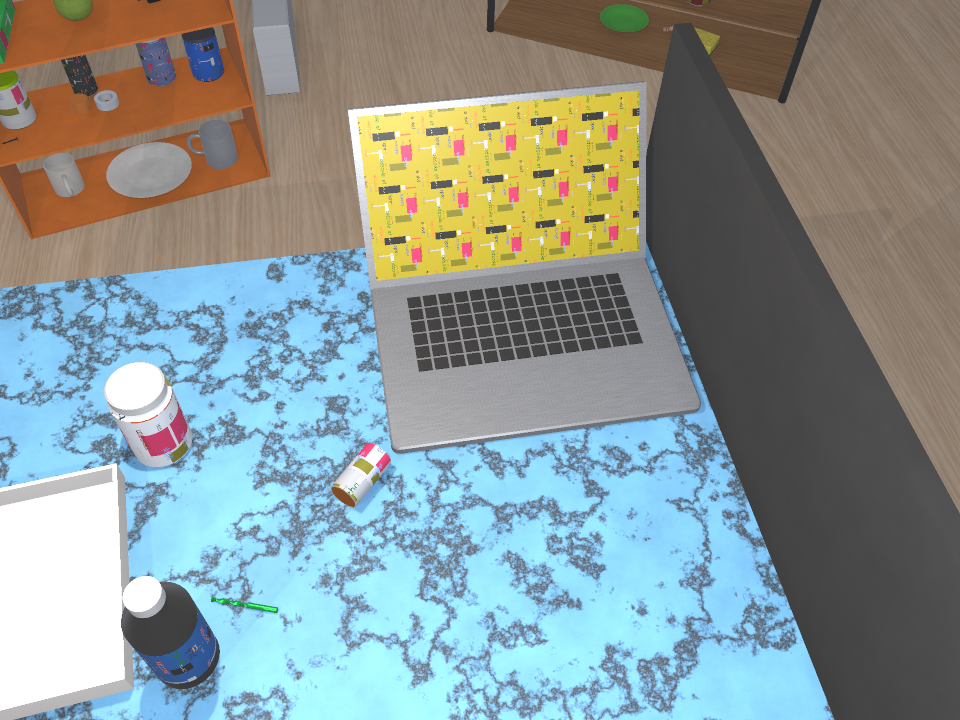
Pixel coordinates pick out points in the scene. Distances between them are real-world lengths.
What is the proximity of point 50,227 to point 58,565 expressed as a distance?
1450 millimetres

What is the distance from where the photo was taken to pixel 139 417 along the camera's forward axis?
0.874m

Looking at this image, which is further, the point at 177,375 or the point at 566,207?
the point at 566,207

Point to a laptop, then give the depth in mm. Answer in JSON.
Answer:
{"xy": [514, 266], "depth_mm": 1108}

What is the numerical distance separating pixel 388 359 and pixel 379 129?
261mm

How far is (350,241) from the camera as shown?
2.098 metres

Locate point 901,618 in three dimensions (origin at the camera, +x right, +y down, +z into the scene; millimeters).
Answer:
(318, 195, 677)

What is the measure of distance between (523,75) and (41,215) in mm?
1296

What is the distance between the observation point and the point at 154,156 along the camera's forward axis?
7.374ft

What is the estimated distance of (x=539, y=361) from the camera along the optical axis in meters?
1.028

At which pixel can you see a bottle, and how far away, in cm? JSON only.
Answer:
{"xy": [169, 632], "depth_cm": 73.0}

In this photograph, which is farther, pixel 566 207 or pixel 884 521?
pixel 566 207

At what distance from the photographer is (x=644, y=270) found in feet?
3.663

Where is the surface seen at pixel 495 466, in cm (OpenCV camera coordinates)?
(1.7, 11.4, 95.8)

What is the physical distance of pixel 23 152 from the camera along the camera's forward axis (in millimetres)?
1937

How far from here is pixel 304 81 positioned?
2.459m

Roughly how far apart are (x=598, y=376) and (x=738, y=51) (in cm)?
189.7

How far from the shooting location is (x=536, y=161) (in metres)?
1.061

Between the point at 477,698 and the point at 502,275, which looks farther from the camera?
the point at 502,275
